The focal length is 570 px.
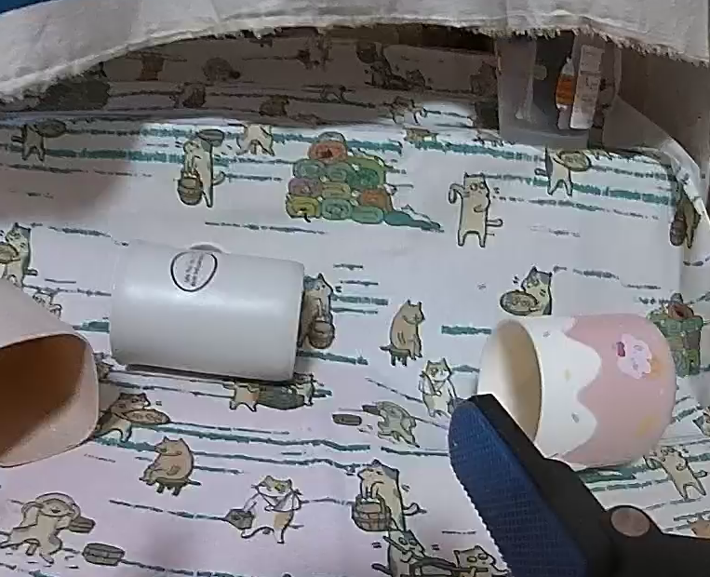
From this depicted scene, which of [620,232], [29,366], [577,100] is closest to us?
[29,366]

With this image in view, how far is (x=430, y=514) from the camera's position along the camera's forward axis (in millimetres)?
259

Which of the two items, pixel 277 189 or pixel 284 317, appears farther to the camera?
pixel 277 189

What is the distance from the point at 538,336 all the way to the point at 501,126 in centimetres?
21.0

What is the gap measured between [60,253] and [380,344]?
0.249 metres

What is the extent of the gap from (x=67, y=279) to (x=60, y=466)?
0.626ft

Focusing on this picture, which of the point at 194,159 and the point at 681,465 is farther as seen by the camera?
the point at 194,159

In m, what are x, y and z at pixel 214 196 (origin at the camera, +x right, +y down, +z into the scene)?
(-0.099, -0.065, 0.393)

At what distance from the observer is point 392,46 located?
0.510 metres

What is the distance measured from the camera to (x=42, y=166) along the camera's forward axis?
1.228 ft

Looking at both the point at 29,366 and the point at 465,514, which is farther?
the point at 29,366

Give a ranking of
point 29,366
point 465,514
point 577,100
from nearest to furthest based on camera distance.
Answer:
point 465,514
point 29,366
point 577,100

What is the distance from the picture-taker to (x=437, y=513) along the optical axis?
0.260m

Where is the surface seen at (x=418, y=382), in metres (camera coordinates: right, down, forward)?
(0.045, 0.064, 0.388)

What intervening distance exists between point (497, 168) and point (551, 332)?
0.537 feet

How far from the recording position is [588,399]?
0.830 ft

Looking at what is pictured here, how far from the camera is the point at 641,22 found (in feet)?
1.014

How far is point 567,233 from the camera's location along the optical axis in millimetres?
399

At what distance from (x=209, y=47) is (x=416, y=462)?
416mm

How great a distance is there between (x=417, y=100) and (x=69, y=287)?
0.327 metres

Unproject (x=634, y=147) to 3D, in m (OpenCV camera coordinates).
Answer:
(0.234, -0.105, 0.419)

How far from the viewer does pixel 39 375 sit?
0.283 meters

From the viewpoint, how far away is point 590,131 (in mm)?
411
